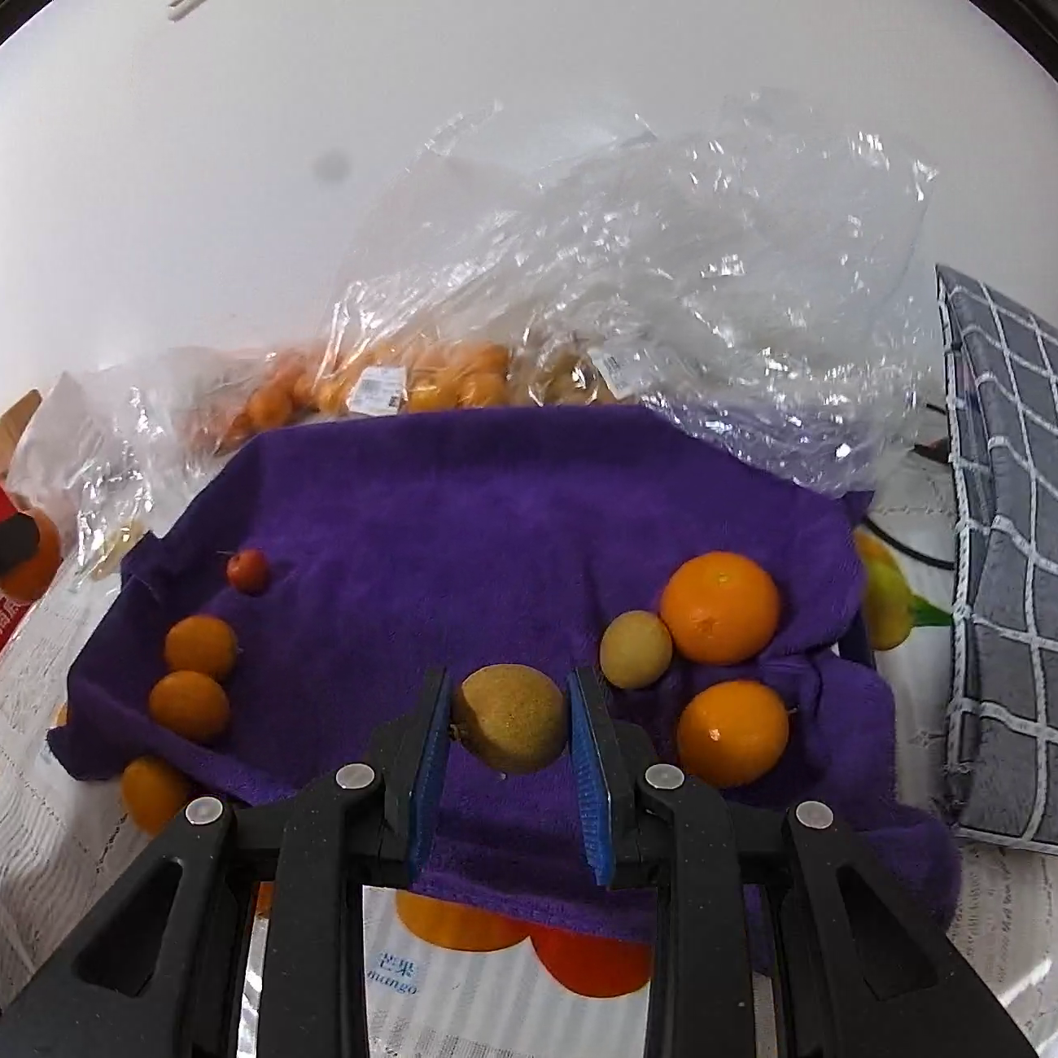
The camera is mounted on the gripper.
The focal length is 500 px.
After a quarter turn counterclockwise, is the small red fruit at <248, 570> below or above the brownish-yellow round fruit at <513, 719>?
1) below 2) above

1

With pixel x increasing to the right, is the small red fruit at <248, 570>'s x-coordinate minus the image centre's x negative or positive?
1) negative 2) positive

1

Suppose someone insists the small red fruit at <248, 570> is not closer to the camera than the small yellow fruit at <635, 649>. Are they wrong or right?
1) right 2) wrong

1

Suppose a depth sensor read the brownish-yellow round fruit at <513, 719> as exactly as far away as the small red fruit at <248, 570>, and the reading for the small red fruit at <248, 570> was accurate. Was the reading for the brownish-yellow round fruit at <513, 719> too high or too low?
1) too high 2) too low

1

